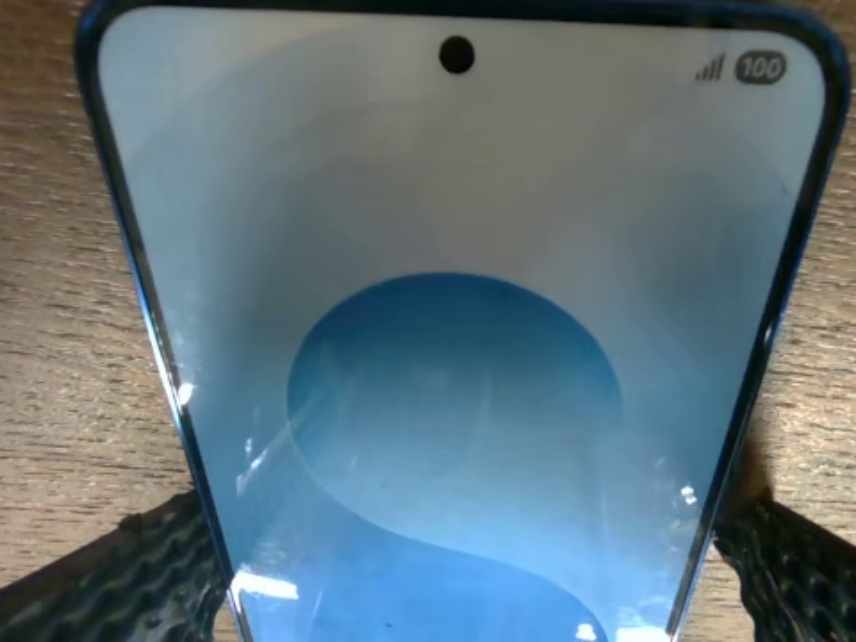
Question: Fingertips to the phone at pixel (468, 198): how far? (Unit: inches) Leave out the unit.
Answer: 2.2

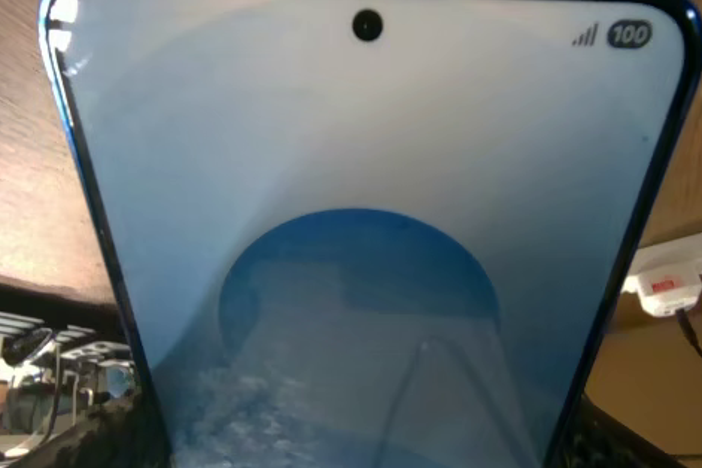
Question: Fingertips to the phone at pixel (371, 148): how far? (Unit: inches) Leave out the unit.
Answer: 2.3

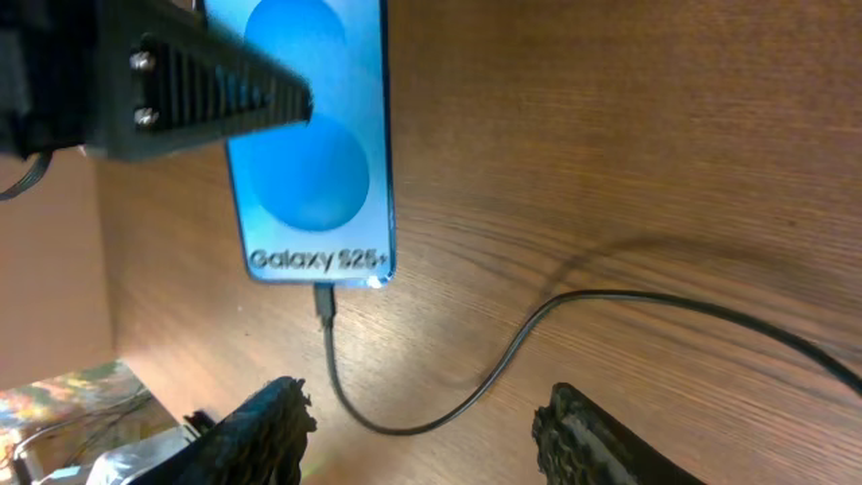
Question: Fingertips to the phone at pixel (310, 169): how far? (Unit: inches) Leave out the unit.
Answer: 5.5

